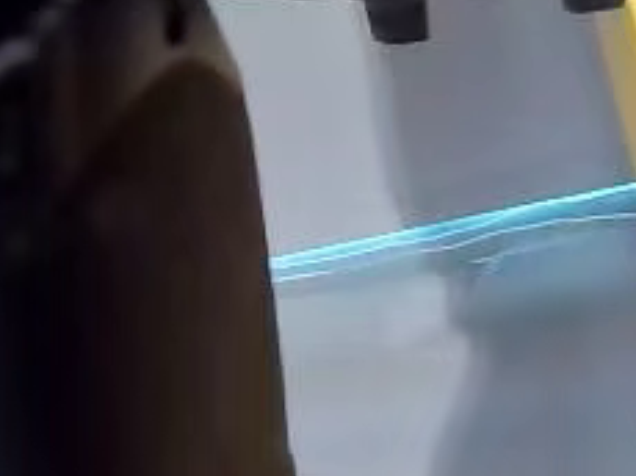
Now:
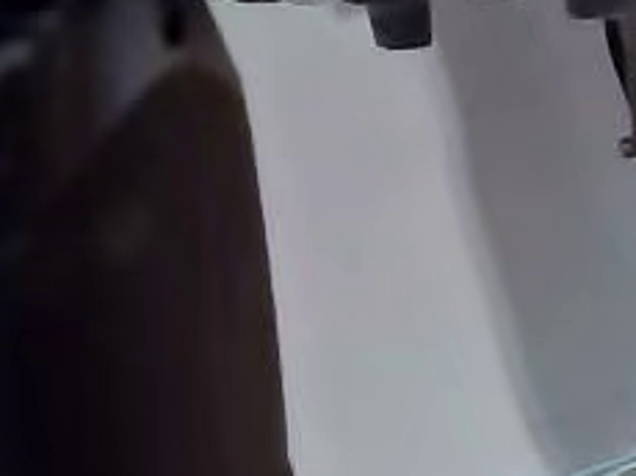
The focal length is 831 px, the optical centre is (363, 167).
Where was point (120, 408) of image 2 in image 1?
on the gripper
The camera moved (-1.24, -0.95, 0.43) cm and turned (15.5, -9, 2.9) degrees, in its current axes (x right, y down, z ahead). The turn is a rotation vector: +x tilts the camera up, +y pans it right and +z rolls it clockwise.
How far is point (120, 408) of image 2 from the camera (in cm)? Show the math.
Match in image 1: it moves with the camera, so can't triangulate
Depth by eye ≈ 5.9 cm
